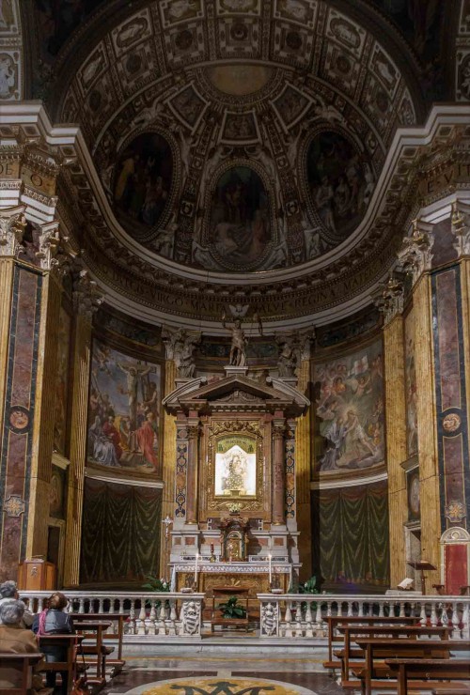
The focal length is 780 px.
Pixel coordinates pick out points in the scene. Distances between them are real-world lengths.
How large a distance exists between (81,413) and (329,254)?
352 inches

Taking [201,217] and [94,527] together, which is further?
[201,217]

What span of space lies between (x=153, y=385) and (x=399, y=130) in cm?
1039

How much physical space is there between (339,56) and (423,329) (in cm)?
824

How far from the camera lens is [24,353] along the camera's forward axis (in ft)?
53.2

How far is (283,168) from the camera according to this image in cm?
2477

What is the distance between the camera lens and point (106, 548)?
20.4 meters

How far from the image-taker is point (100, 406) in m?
21.2

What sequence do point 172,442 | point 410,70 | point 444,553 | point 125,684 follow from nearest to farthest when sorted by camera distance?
point 125,684, point 444,553, point 410,70, point 172,442

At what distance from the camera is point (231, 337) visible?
80.1 ft

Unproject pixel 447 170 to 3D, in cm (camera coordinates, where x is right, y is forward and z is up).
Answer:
(467, 1712, 389)

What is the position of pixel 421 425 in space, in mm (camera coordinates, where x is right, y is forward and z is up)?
(3966, 16578, -1668)

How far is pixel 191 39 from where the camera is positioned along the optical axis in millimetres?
21109

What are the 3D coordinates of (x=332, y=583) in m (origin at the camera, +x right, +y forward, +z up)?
(2.67, 21.41, -6.49)

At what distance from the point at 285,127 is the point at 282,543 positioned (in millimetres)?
12675

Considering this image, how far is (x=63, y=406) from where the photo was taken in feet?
62.5

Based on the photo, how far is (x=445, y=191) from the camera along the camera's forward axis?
17.1 meters

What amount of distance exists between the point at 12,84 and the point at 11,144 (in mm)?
1541

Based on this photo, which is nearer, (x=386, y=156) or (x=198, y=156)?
(x=386, y=156)

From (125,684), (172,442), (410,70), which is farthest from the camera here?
(172,442)

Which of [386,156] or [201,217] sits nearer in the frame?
[386,156]

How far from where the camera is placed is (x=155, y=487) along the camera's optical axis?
22.3 metres

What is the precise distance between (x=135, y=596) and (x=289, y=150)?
15835 mm
